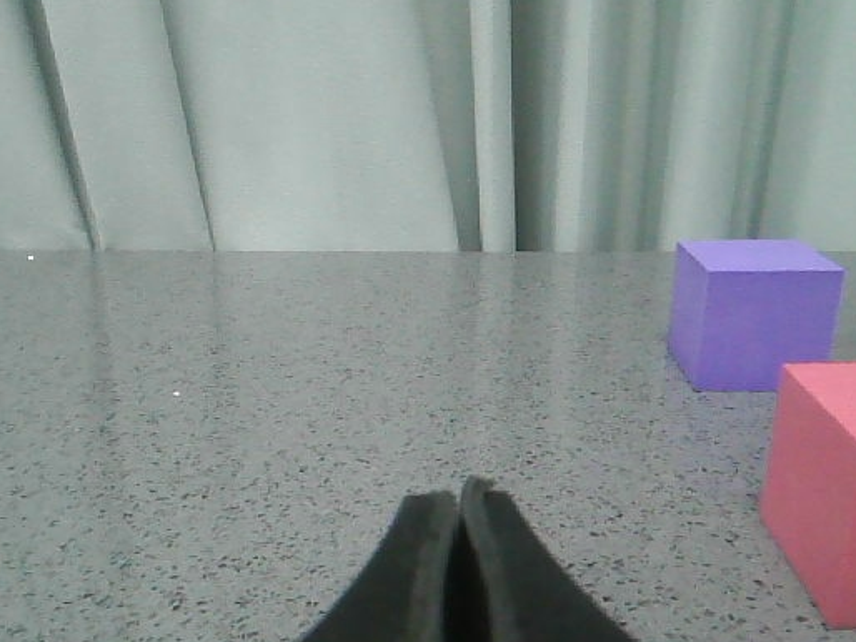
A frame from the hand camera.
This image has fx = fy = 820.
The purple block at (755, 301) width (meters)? 0.080m.
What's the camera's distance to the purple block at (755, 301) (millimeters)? 375mm.
